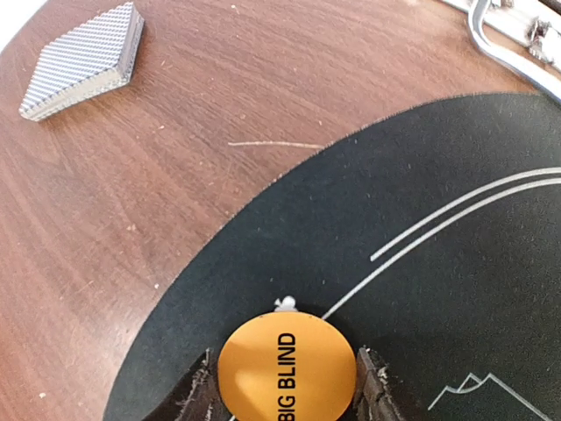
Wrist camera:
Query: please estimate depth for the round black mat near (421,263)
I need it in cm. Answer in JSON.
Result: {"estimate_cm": 10.1}
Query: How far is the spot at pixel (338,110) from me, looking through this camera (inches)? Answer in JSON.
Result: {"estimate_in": 4.9}
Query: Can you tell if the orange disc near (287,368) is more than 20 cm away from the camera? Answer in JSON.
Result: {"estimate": false}
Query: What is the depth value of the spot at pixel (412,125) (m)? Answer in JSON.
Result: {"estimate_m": 0.116}
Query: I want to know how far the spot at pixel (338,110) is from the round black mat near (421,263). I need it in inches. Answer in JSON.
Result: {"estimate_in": 2.8}
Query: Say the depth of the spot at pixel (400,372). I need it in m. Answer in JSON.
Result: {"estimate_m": 0.092}
